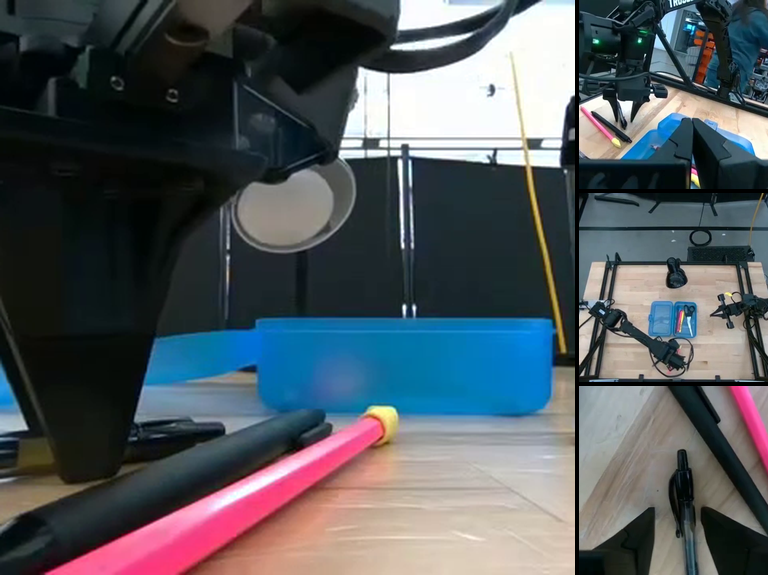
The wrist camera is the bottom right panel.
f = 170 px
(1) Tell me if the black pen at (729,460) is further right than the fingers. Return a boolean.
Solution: true
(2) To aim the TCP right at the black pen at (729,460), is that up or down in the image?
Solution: up
